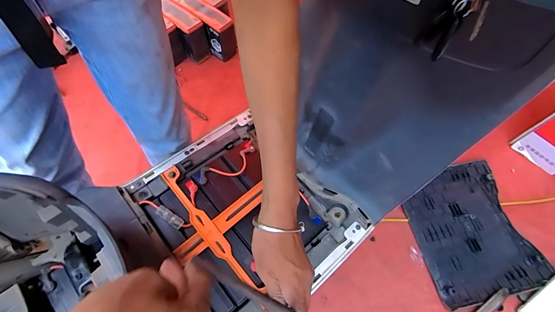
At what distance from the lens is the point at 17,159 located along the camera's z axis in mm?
462

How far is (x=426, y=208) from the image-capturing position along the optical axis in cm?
94.1

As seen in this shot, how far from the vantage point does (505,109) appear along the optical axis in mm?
387

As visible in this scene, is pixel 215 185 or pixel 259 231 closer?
pixel 259 231

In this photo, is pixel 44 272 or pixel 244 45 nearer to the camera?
pixel 244 45

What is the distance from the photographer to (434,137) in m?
0.50

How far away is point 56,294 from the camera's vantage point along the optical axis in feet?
1.58

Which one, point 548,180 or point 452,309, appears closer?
point 452,309

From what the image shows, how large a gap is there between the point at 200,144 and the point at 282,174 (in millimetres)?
422

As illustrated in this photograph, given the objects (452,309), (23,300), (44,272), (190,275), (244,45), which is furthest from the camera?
(452,309)

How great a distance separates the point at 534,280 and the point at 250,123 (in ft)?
3.02

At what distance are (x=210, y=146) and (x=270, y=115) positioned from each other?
412 millimetres

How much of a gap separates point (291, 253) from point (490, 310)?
2.693 feet

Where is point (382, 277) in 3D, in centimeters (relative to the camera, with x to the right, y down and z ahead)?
(31.9, 37.1, 85.7)

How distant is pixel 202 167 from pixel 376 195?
0.38m

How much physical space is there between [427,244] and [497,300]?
212 mm

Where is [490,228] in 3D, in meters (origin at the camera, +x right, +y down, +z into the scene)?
(0.681, 0.231, 0.901)

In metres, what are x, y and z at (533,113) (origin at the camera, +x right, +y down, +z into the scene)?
(1.147, -0.190, 1.264)

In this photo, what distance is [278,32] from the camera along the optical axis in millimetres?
261

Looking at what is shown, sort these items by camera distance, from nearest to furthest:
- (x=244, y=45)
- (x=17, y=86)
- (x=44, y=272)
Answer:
(x=244, y=45) < (x=17, y=86) < (x=44, y=272)

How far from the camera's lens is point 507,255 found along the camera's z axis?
85.3cm

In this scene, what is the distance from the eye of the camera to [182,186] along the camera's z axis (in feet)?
1.95

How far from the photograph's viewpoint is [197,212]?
56.7cm
